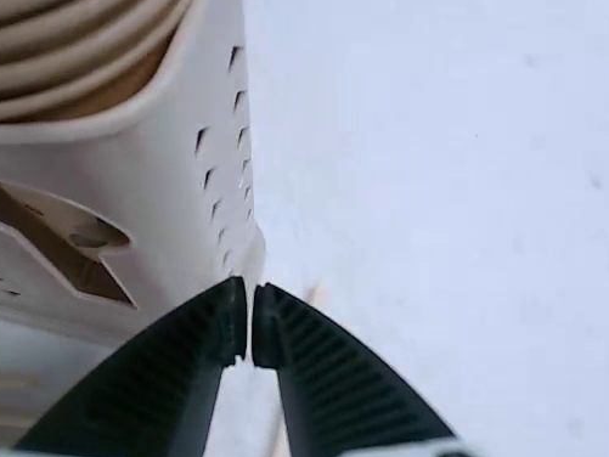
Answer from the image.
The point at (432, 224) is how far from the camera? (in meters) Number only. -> 0.264
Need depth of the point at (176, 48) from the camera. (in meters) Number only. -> 0.099
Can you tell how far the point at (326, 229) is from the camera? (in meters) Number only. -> 0.262
